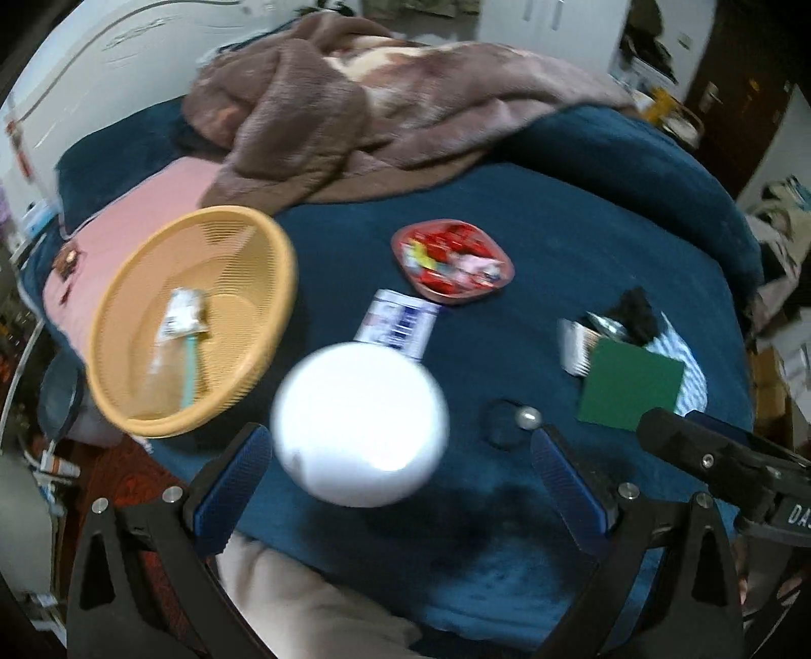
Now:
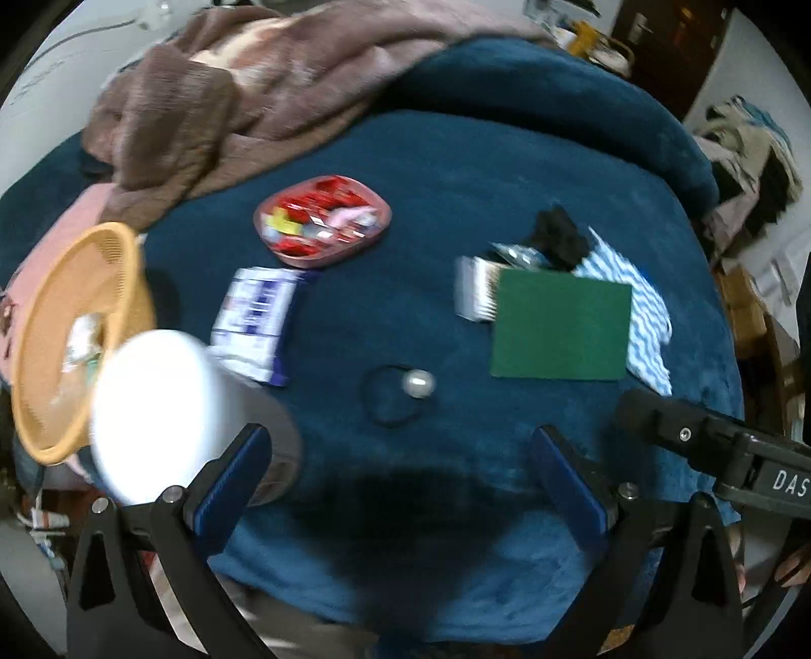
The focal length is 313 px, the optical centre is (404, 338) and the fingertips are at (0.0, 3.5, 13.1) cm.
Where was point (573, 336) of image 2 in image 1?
[638, 398]
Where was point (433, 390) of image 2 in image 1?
[538, 425]
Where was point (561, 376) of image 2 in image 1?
[625, 427]
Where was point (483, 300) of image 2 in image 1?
[580, 359]
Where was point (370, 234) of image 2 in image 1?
[497, 286]
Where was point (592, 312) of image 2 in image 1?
[655, 381]
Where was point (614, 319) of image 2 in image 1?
[669, 388]
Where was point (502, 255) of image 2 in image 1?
[593, 323]
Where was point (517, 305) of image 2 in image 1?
[604, 368]
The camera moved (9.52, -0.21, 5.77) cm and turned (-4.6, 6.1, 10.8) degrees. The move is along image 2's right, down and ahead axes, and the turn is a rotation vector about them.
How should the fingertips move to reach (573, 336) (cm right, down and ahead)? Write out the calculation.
Same point in image 1: (638, 398)
Lens distortion: too large to triangulate
Depth ~ 26.3 cm
Right of the camera ~ 15.8 cm
Down from the camera ~ -0.1 cm
Offset = (right, down, depth) - fingertips = (15.8, -0.1, 26.3) - (0.0, 3.5, 13.1) = (15.8, -3.6, 13.2) cm
Between the fingers? no
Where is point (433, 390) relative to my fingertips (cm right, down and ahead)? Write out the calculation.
Same point in image 1: (538, 425)
Lens distortion: too large to triangulate
Depth ~ 26.7 cm
Right of the camera ~ 2.4 cm
Down from the camera ~ 4.6 cm
Offset = (right, down, depth) - fingertips = (2.4, 4.6, 26.7) - (0.0, 3.5, 13.1) = (2.4, 1.1, 13.6) cm
Between the fingers? no
